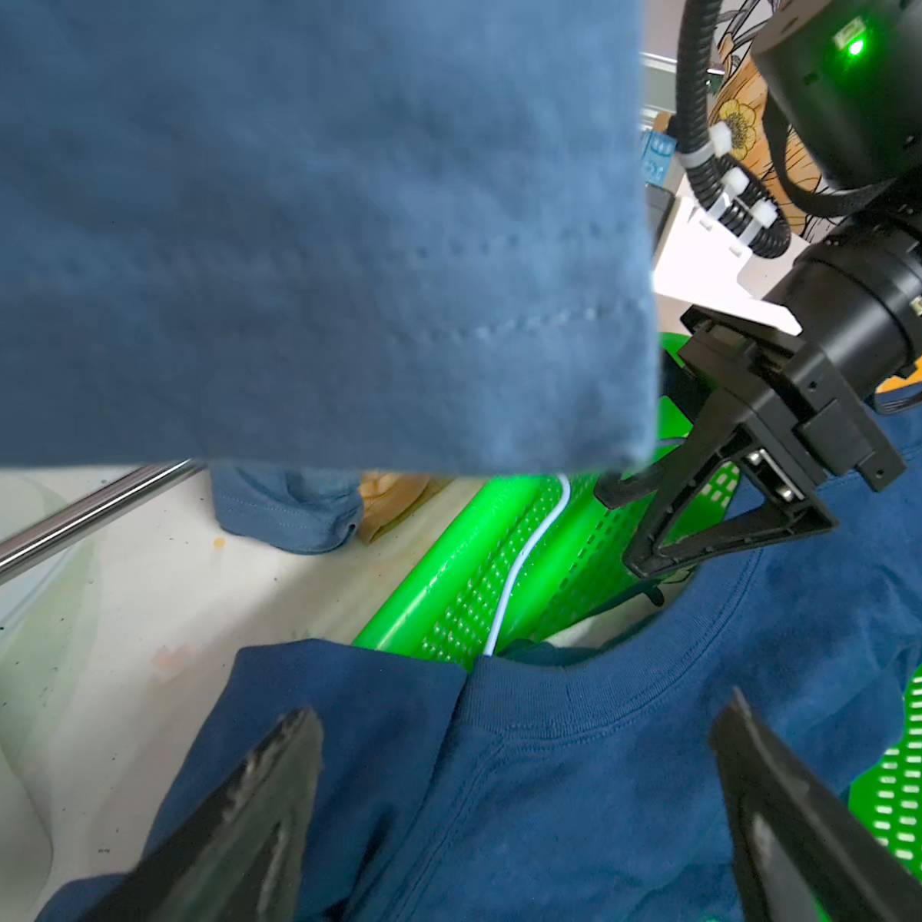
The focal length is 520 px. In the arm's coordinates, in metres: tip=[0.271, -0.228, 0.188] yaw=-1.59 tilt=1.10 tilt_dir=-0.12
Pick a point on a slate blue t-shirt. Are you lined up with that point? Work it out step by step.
Slate blue t-shirt: at (522, 792)
Where the gripper would land, going straight down: (472, 786)
Gap right in the image: about 0.017 m
Gap up in the image: about -0.001 m
Image right, in the arm's axes = (cos(yaw), sin(yaw)) = (cos(-1.59), sin(-1.59)) = (-0.019, -1.000)
Image up, in the arm's axes = (-sin(yaw), cos(yaw)) = (1.000, -0.019)
Move = gap right * image right + gap up * image up = 0.017 * (-0.019, -1.000) + (-0.001) * (1.000, -0.019) = (-0.001, -0.017) m
Target = tip + move = (0.271, -0.228) + (-0.001, -0.017) = (0.270, -0.245) m
Distance to move = sqrt((-0.001)^2 + (-0.017)^2) = 0.017 m
Lined up (within 0.02 m)? 0.017 < 0.02, so yes
